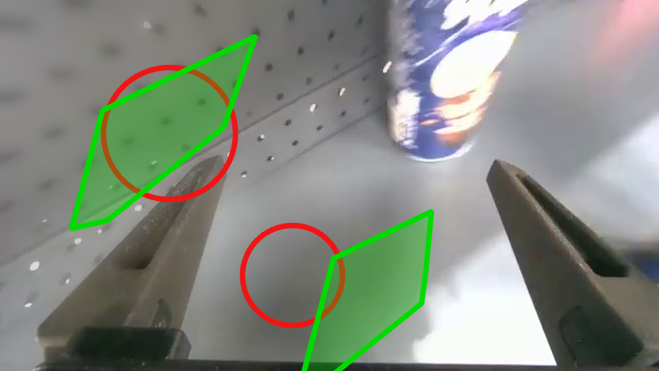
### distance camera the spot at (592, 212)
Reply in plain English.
The camera is 24.4 cm from the spot at (592, 212).

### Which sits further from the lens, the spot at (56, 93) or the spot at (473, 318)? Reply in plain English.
The spot at (473, 318) is the more distant one.

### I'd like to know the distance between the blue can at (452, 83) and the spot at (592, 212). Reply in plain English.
The distance is about 14.6 cm.

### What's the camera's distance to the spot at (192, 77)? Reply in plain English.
About 19.8 cm from the camera.

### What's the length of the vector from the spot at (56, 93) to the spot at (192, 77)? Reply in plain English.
It comes to 6.6 cm.

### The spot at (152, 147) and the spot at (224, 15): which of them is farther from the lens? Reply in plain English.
The spot at (152, 147) is the farther one.

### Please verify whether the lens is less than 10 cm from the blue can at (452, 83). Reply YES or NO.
NO

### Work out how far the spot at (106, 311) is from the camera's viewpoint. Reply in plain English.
I'd say 6.8 cm.

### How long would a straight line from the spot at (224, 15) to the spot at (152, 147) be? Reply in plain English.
Straight line: 9.4 cm.

